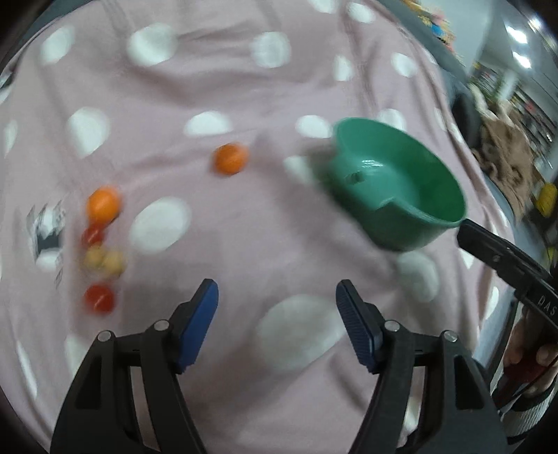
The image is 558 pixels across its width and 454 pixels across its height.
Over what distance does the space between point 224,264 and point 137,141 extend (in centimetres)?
20.8

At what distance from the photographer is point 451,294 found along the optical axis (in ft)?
0.651

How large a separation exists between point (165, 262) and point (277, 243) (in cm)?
11.1

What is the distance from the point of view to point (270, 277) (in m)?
0.187

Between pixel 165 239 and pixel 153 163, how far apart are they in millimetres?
114

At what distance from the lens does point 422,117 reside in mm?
378

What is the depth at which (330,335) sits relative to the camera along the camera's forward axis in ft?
0.436

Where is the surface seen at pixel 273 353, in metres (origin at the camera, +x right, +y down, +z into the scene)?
(-0.004, 0.084, 0.126)

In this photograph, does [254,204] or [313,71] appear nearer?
[254,204]

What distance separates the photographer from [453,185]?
22.8cm

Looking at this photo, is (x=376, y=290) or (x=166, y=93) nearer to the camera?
(x=376, y=290)

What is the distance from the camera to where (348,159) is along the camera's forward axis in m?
0.186

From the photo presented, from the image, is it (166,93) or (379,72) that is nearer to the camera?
(166,93)

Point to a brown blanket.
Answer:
(506, 154)

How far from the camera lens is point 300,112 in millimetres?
372

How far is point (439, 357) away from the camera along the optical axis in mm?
52

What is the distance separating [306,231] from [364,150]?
18.5cm

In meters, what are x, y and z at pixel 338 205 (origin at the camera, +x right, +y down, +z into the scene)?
(0.059, -0.023, 0.207)
